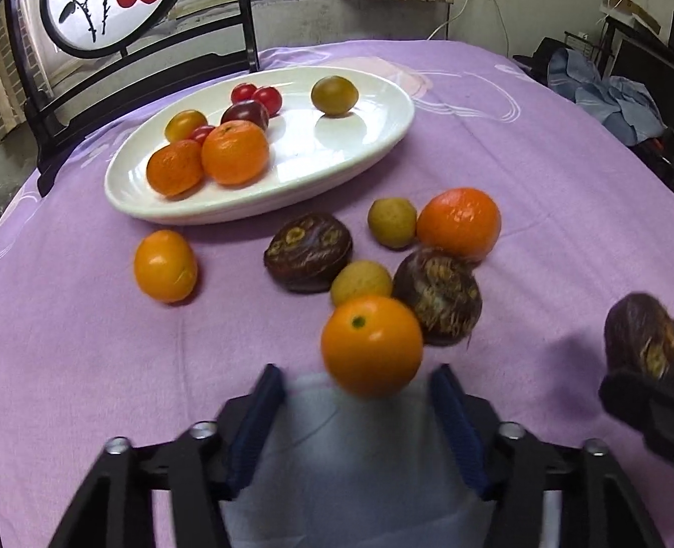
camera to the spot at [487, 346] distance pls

around 4.9 inches

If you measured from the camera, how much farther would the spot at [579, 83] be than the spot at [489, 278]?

around 18.9 inches

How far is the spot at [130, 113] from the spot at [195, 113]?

around 9.8 inches

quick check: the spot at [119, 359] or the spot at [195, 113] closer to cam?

the spot at [119, 359]

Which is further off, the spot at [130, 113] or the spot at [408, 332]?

the spot at [130, 113]

